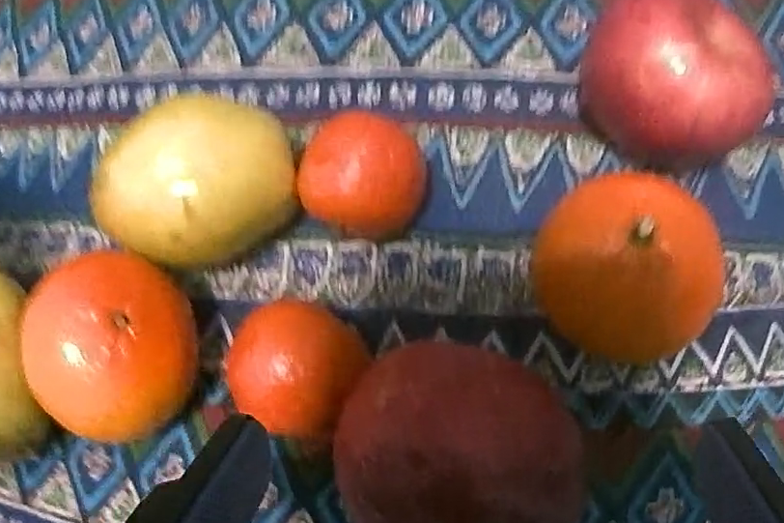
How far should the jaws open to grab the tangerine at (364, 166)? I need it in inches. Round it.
It's about 2 inches across.

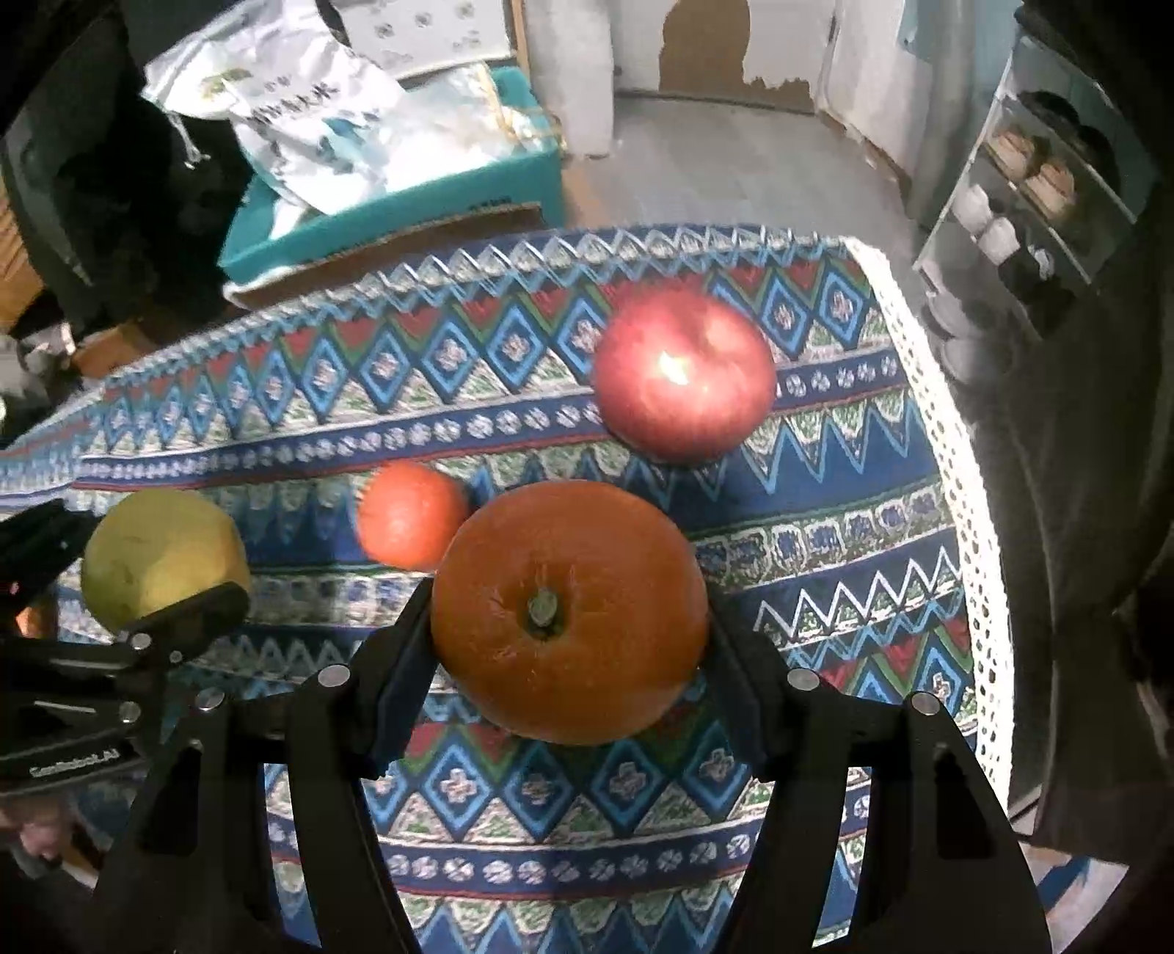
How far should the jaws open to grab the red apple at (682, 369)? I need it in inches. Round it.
It's about 3 inches across.

